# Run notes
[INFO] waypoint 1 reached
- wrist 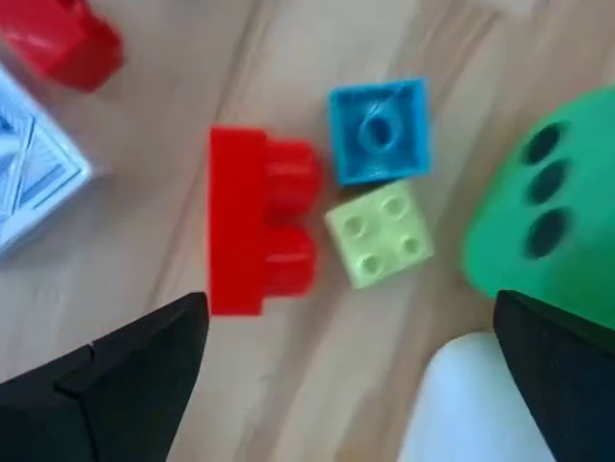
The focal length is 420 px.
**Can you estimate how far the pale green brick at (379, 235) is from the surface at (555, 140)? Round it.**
~7 centimetres

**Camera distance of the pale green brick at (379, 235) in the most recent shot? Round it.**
~15 centimetres

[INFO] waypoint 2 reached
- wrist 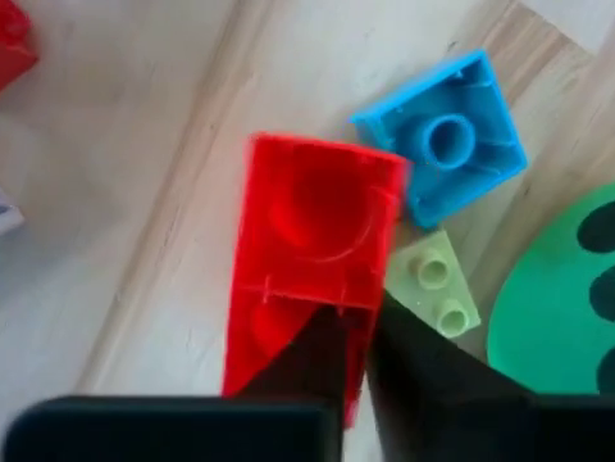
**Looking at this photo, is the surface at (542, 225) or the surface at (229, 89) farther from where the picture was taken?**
The surface at (542, 225)

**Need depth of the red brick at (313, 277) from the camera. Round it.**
~9 centimetres

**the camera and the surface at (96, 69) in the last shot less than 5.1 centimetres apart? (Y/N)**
N

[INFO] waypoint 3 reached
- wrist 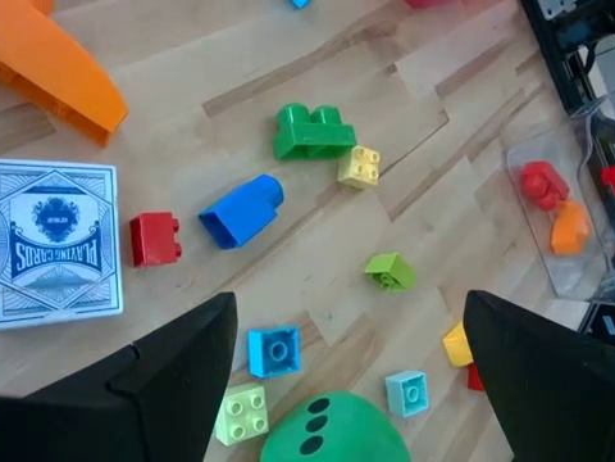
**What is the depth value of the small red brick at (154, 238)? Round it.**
~25 centimetres

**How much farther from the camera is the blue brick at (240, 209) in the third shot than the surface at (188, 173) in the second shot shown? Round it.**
18 centimetres

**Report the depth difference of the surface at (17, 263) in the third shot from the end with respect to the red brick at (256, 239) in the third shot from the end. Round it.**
~3 centimetres

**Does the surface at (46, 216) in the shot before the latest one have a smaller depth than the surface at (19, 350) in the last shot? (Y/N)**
Y

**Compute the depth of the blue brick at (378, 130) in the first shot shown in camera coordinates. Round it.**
~14 centimetres

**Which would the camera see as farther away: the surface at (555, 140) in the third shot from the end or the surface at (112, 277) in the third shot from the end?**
The surface at (112, 277) in the third shot from the end

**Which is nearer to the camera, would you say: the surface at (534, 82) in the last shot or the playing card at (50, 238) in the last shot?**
The playing card at (50, 238) in the last shot

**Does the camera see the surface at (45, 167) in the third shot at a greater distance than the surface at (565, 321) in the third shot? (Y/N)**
N

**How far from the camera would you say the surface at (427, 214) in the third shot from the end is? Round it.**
~17 centimetres

